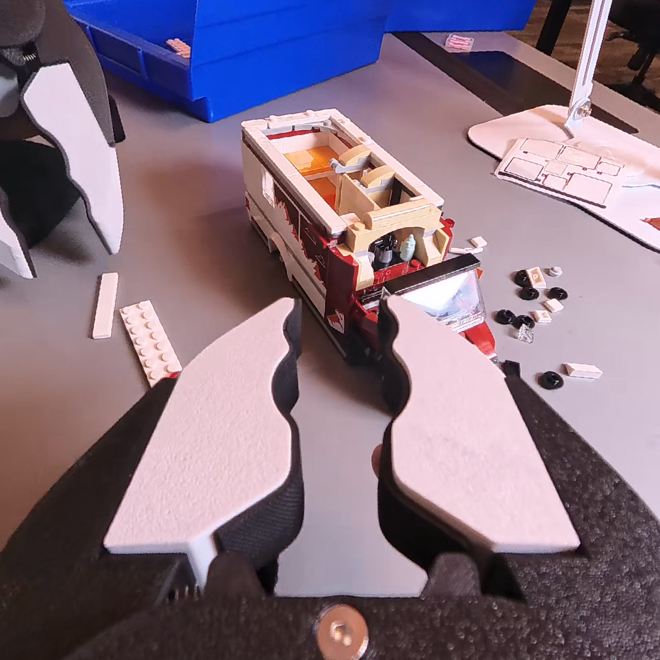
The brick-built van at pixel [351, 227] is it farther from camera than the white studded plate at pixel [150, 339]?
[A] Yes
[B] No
B
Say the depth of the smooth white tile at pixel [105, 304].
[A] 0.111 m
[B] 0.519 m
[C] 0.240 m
C
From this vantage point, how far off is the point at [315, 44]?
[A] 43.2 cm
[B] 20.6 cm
A
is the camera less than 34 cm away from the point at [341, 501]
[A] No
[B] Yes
B
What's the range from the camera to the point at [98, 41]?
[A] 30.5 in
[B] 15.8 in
B
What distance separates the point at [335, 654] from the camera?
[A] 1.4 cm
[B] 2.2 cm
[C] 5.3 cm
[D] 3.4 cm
C
